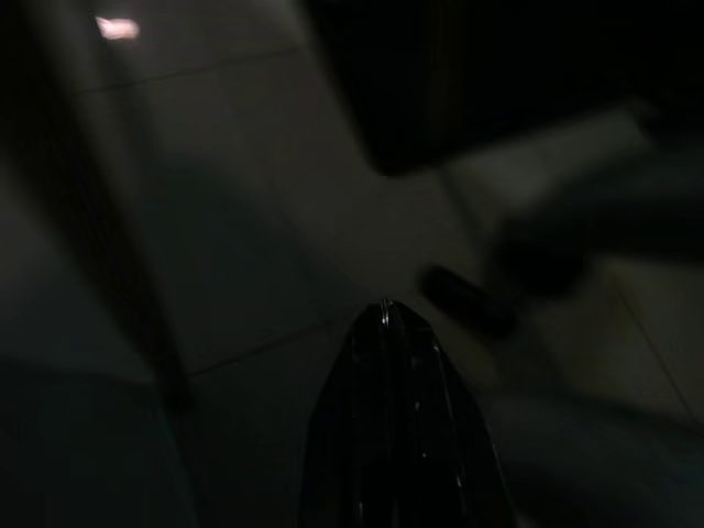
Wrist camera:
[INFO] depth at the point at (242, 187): 79.6 centimetres.
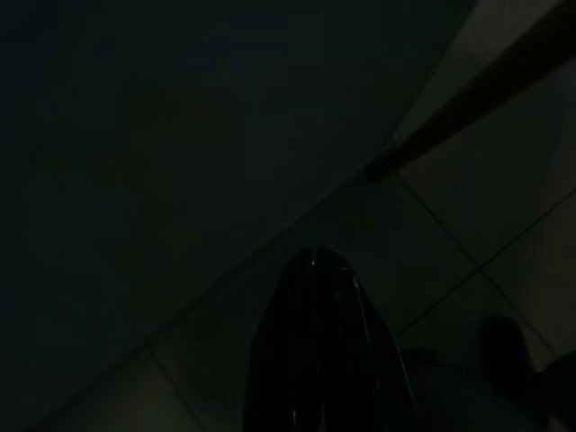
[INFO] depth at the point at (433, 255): 63.1 centimetres.
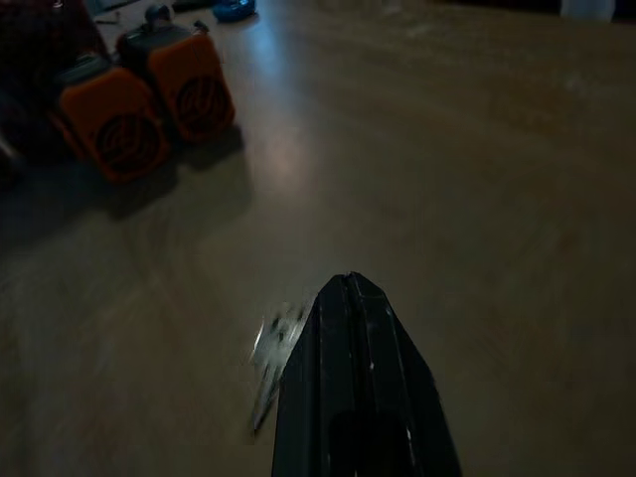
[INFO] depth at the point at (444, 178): 25.0 centimetres.
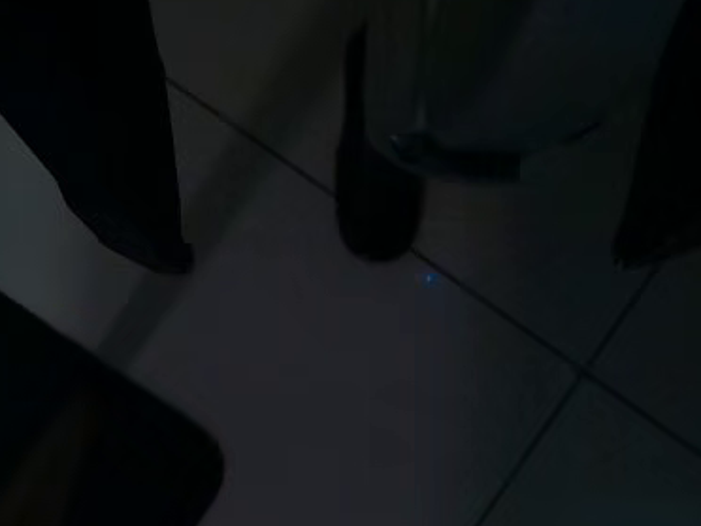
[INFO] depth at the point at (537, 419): 63.2 centimetres.
